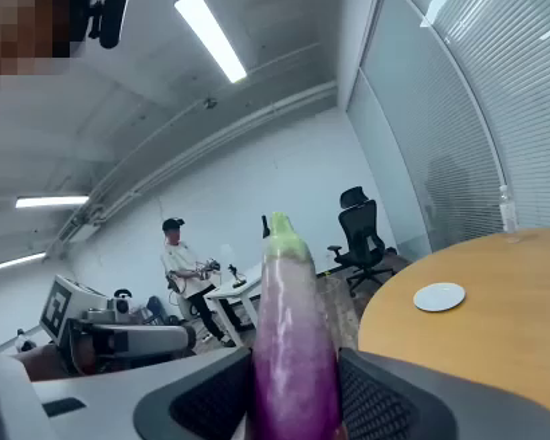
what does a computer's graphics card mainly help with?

drawing images on the screen

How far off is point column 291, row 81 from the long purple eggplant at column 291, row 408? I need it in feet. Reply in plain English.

Around 12.9 feet.

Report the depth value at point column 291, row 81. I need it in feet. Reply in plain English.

It's 10.3 feet away.

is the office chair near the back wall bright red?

no, it's black

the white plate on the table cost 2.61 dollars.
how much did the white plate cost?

2.61 dollars

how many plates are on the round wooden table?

there's one plate on the table.

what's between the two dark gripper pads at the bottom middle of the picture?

a purple and white eggplant

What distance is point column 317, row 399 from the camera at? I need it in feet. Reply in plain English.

Maybe 0.2 feet.

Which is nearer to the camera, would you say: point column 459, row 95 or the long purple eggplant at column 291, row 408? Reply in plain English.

That's the long purple eggplant at column 291, row 408.

